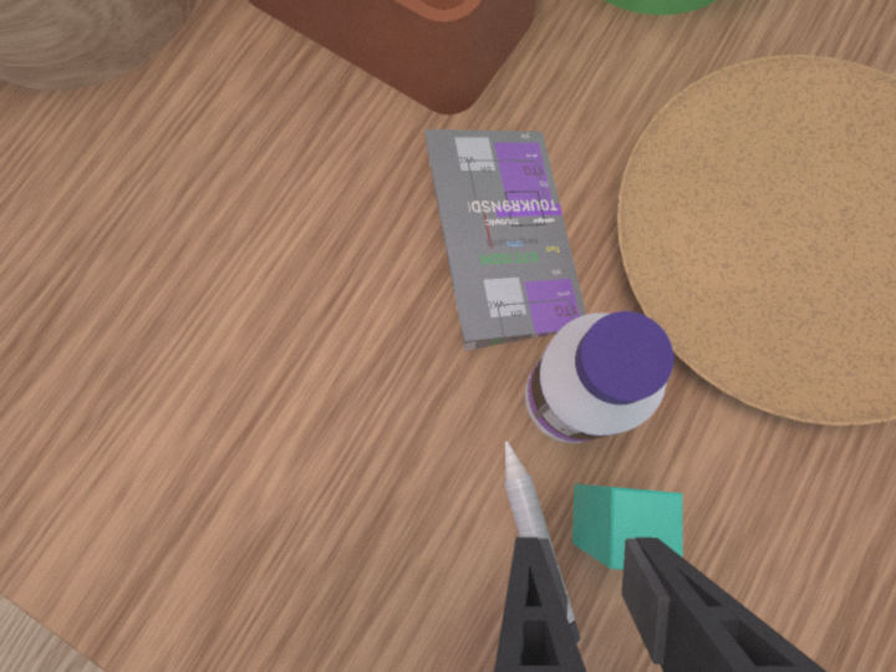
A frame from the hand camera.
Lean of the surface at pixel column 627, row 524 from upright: 90°
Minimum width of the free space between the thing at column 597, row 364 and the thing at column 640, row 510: 19 mm
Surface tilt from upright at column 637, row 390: 90°
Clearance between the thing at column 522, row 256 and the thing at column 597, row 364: 10 mm
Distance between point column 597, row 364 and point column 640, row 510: 59 mm
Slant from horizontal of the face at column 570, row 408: 65°
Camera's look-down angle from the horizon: 77°
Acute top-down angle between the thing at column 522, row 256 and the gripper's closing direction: 80°
